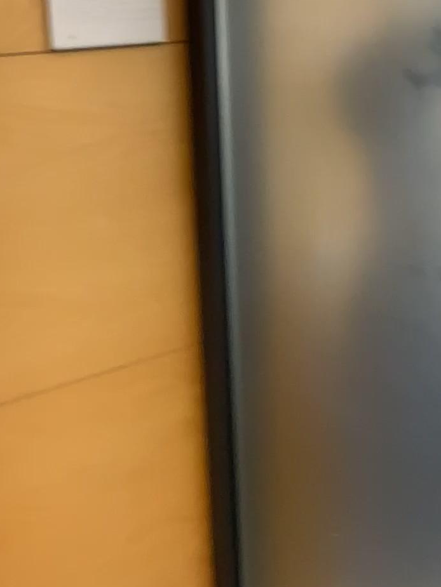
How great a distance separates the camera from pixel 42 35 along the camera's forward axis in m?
1.43

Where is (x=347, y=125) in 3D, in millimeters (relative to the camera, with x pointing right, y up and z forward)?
(186, 248, 1533)

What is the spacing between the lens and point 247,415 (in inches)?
68.9

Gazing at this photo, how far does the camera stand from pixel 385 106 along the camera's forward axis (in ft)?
4.70

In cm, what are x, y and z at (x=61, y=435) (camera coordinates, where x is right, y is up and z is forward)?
(-25, -22, 157)

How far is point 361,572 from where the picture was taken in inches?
64.1

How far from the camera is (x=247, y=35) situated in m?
1.61

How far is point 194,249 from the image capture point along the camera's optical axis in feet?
5.50

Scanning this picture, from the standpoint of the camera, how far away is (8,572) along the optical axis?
1.54 metres

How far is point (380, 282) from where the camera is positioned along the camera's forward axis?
1483 mm

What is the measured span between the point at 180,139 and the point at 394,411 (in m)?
0.53

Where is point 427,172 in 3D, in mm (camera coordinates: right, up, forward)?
(269, 157, 1362)

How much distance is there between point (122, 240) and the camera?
1.59m
